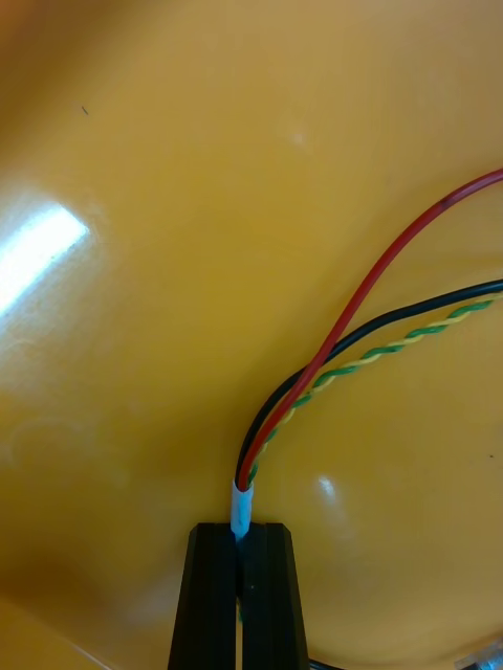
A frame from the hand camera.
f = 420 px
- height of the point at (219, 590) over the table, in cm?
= 1.7
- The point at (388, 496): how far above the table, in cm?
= 0.0
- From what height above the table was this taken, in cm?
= 7.4
